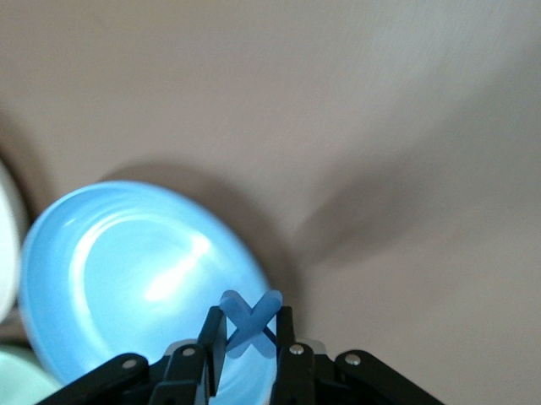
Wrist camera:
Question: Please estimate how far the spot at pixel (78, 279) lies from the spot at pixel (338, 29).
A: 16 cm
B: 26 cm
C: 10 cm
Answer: B

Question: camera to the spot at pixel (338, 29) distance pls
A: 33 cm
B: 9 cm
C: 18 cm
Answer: C

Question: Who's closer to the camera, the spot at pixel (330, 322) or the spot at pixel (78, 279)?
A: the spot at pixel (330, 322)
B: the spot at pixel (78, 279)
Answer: A

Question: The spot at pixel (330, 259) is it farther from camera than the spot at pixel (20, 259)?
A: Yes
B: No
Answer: B

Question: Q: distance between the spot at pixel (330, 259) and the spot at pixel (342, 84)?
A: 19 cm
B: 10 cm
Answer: B

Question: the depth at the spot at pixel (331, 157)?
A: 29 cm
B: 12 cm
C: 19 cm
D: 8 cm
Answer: C

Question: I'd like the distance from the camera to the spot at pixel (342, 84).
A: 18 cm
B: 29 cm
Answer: A

